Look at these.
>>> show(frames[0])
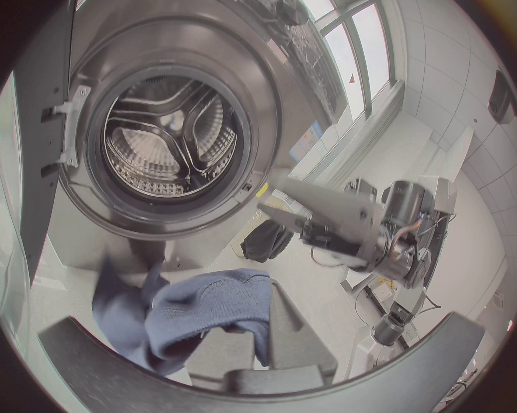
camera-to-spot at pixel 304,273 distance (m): 1.147
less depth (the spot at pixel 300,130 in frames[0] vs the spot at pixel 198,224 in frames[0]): spot at pixel 300,130 in frames[0]
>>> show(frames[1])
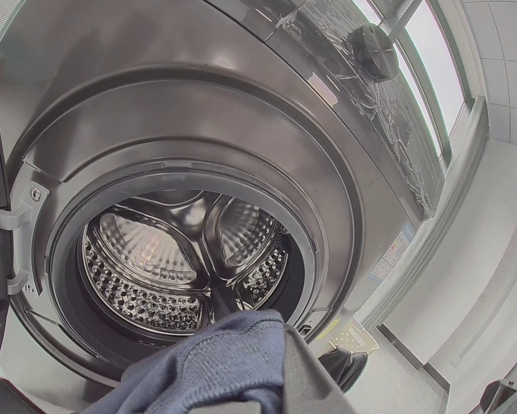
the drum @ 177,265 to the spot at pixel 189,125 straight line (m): 0.442
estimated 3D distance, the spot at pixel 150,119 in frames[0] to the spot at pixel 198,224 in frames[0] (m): 0.375
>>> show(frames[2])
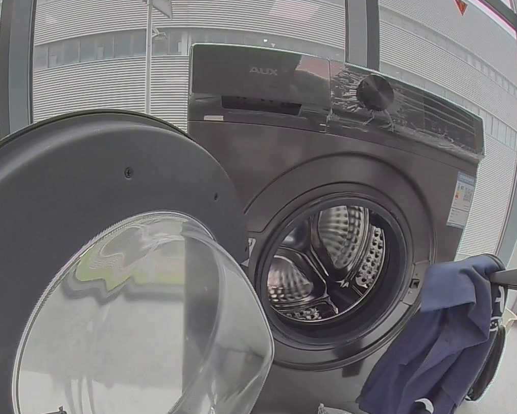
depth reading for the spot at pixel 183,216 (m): 0.253
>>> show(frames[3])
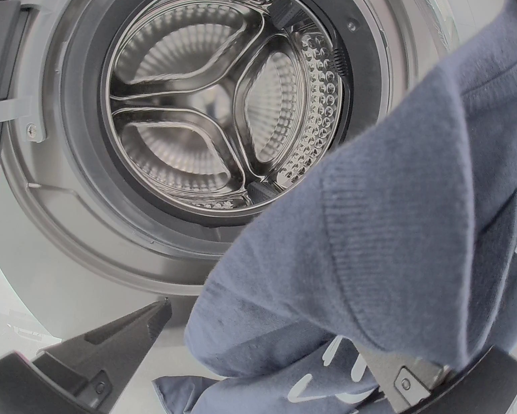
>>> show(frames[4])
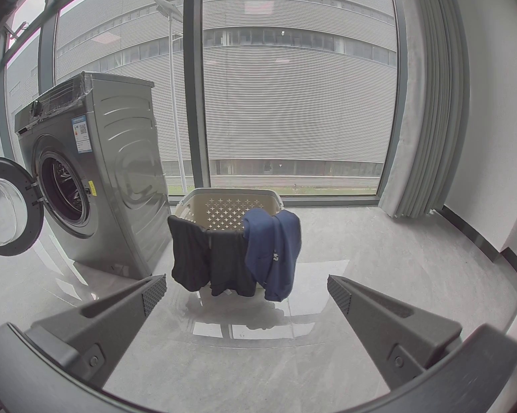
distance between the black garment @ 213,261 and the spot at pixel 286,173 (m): 0.910
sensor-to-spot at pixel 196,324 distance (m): 0.545
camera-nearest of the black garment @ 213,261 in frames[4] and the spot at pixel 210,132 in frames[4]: black garment @ 213,261 in frames[4]
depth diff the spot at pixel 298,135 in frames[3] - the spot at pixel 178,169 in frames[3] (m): 0.067
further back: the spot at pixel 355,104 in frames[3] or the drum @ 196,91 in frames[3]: drum @ 196,91 in frames[3]
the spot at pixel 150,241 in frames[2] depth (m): 0.204
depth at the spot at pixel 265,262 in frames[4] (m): 0.531
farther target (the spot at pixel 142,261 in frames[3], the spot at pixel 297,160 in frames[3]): spot at pixel 297,160 in frames[3]
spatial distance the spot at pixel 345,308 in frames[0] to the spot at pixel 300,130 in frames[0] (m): 1.655
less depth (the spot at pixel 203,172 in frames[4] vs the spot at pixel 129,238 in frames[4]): spot at pixel 129,238 in frames[4]
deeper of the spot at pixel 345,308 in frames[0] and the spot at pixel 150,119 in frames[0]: spot at pixel 345,308 in frames[0]
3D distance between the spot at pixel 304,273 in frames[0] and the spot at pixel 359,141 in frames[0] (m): 1.751
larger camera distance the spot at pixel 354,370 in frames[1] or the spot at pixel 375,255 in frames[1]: spot at pixel 354,370 in frames[1]
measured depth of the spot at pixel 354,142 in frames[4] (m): 1.161
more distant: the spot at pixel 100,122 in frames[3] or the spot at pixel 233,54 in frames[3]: spot at pixel 233,54 in frames[3]
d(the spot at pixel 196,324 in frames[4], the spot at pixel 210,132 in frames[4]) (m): 1.082
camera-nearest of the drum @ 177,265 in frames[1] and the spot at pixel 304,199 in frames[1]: spot at pixel 304,199 in frames[1]
